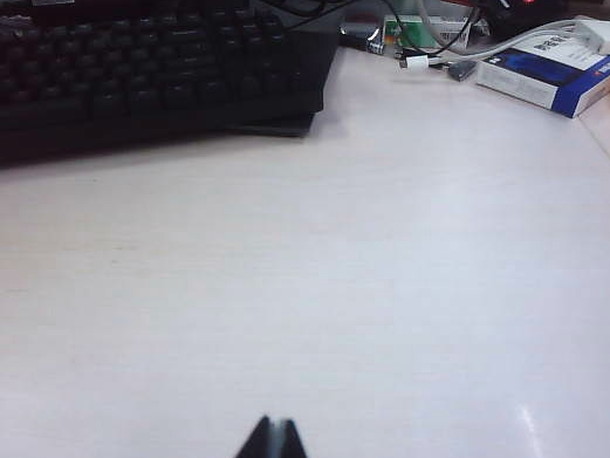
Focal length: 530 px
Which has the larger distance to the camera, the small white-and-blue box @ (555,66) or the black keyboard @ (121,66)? Farther: the small white-and-blue box
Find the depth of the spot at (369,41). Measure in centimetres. It's roughly 55.6 centimetres from the lens.
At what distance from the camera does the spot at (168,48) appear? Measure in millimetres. It's 410 millimetres away.
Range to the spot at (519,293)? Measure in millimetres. Maybe 284 millimetres.
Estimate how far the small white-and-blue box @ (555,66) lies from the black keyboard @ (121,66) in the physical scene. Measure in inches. Approximately 14.7 inches.
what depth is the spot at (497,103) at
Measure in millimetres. The depth is 464 millimetres.
